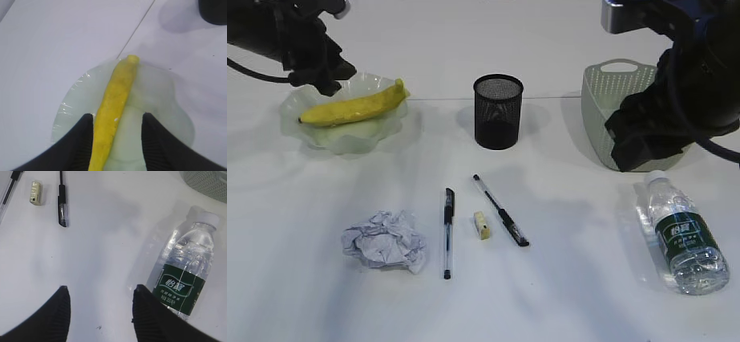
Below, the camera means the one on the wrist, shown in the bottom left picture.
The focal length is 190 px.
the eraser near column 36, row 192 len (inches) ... 1.4
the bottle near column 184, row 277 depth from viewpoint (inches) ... 10.3
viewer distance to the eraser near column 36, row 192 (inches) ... 11.7
